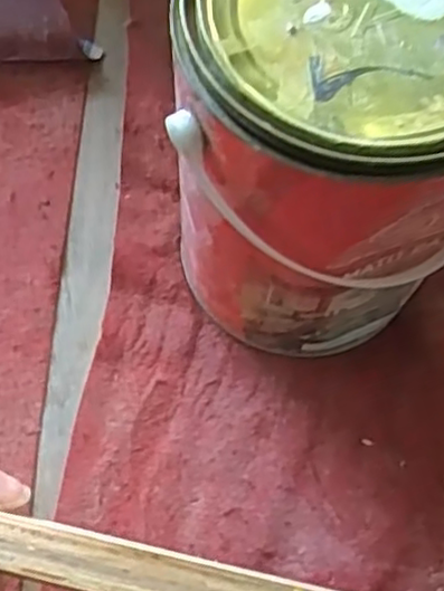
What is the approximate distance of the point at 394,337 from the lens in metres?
0.541

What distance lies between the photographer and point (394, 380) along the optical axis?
529mm

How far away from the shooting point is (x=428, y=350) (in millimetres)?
539

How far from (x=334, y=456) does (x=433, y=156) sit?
0.850 ft

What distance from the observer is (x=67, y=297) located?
544 mm

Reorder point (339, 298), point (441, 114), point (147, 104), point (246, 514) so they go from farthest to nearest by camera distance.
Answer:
point (147, 104) → point (246, 514) → point (339, 298) → point (441, 114)

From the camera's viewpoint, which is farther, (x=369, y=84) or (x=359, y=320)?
(x=359, y=320)

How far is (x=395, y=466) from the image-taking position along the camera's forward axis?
504 mm

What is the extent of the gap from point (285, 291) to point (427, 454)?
0.171 m

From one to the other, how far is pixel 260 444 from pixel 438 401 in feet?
0.432

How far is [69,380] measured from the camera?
0.520 meters

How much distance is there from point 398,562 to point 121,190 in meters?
0.334

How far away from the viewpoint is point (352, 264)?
0.398 metres

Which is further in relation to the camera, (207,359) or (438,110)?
(207,359)

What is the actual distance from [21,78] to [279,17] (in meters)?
0.345

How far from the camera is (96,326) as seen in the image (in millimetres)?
533

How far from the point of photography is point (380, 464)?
1.654 ft

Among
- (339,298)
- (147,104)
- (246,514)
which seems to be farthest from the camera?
(147,104)

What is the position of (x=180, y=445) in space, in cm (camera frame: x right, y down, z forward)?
(-2.8, 10.2, 50.6)

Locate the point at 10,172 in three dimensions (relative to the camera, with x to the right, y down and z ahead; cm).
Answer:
(-16.6, -9.6, 58.6)

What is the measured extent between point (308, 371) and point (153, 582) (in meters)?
0.213

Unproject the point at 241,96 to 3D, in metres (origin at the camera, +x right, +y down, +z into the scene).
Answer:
(0.008, -0.086, 0.322)

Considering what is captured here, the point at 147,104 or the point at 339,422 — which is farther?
the point at 147,104
